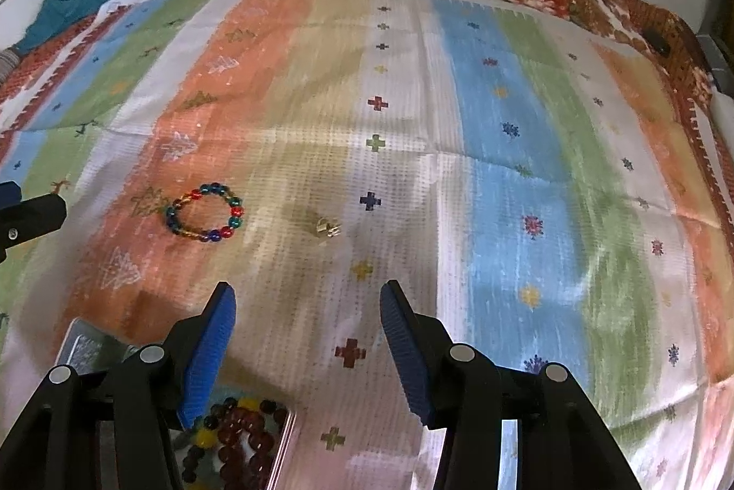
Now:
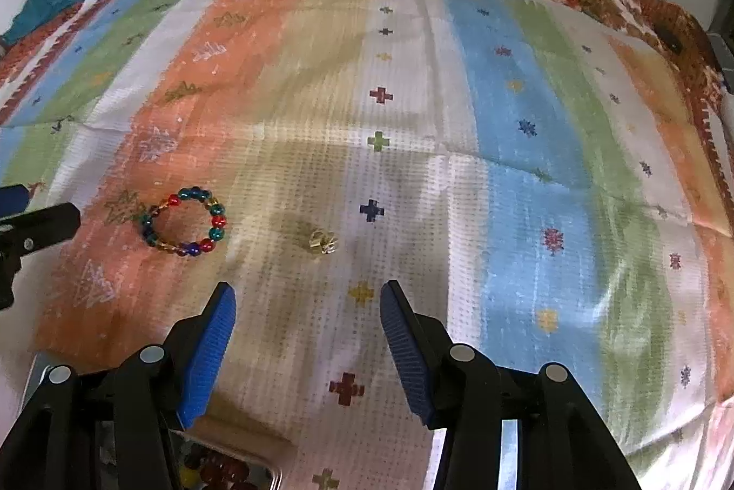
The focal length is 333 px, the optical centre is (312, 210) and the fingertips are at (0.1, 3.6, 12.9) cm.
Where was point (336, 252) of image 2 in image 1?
[340, 236]
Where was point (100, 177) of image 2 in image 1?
[125, 175]
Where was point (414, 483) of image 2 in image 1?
[413, 437]
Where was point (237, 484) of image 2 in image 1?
[255, 434]
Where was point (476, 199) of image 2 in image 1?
[462, 191]
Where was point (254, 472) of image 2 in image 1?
[270, 423]
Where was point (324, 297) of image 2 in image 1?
[329, 274]
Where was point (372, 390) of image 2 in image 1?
[373, 353]
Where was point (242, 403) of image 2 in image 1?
[258, 368]
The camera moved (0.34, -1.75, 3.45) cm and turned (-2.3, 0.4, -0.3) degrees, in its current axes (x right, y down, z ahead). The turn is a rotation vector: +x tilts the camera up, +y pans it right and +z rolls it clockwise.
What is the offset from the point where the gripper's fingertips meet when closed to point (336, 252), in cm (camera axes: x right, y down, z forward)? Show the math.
Match in image 1: (340, 236)
Lens distortion: small
Without the rotation = (340, 236) rotated by (2.3, -0.4, 0.3) degrees = (337, 223)
Shift in y = 223 − 252 = -29 px
Pixels from centre = 223 − 210 = 13 px
Depth = (focal length × move down − pixels from centre × move ahead) ÷ shift = (333 × (-1.75) − 13 × 3.45) ÷ (-29) = (-582.75 − 44.85) ÷ (-29) = -627.6 ÷ (-29) = 21.6 cm
Right of the camera = (x − centre x) × depth ÷ focal length = (336 − 312) × 21.6 ÷ 333 = 1.6 cm
Down from the camera = (y − centre y) × depth ÷ focal length = (252 − 210) × 21.6 ÷ 333 = 2.7 cm
From the fingertips = (right, down, depth) − fingertips = (1.6, 2.7, 21.6) − (0.1, 3.6, 12.9) = (1.5, -0.9, 8.7) cm
Would closing now pinch that exact spot? no
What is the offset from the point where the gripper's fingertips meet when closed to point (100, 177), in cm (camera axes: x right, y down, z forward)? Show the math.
Match in image 1: (125, 175)
Lens distortion: too large to triangulate
Estimated depth ≈ 25.2 cm
Right of the camera ≈ -19.0 cm
Down from the camera ≈ -2.9 cm
From the fingertips = (right, down, depth) − fingertips = (-19.0, -2.9, 25.2) − (0.1, 3.6, 12.9) = (-19.1, -6.5, 12.3) cm
Would closing now pinch that exact spot? no
